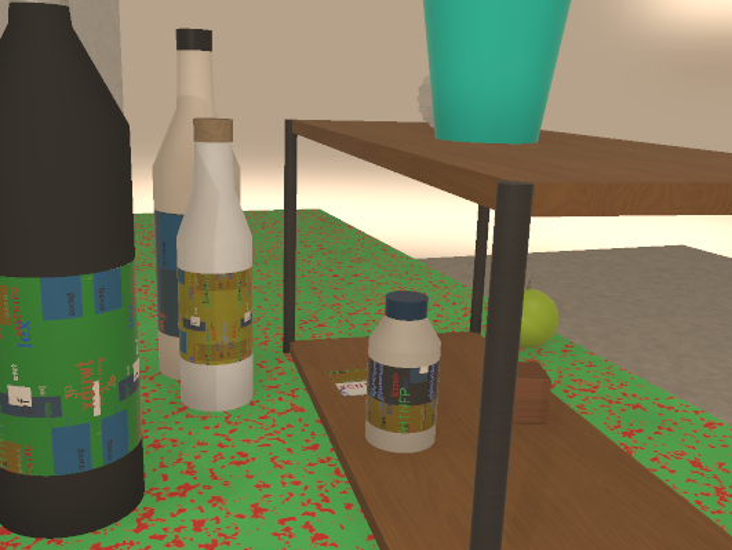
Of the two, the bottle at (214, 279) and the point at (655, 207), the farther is the bottle at (214, 279).
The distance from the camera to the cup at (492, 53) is 419 mm.
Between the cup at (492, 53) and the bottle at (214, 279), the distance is 274 mm.
